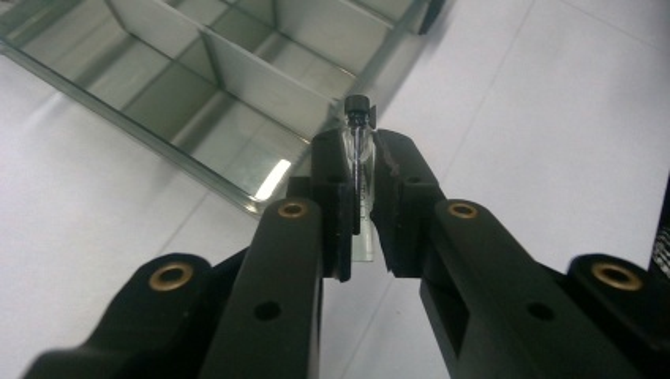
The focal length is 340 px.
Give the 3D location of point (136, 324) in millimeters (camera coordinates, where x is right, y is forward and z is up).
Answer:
(-30, 52, -21)

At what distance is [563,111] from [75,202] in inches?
10.19

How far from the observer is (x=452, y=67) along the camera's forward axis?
20.1 cm

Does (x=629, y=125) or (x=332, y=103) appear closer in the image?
(x=332, y=103)

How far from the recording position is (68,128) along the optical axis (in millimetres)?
163

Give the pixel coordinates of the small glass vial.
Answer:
[359,168]

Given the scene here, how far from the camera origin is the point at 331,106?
13.3 centimetres

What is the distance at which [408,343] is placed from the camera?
14.6 centimetres

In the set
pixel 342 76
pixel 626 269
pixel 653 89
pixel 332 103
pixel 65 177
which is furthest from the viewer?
pixel 653 89

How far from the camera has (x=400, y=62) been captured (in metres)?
0.20

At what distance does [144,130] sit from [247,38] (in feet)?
0.29

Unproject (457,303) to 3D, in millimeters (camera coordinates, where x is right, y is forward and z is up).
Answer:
(26, 73, -24)

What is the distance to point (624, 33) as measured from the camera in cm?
22.7

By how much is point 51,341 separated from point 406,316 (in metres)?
0.14

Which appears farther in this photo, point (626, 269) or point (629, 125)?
point (629, 125)

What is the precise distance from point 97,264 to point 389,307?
4.96 inches

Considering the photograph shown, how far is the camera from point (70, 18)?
177 millimetres

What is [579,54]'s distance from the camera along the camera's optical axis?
21.6cm
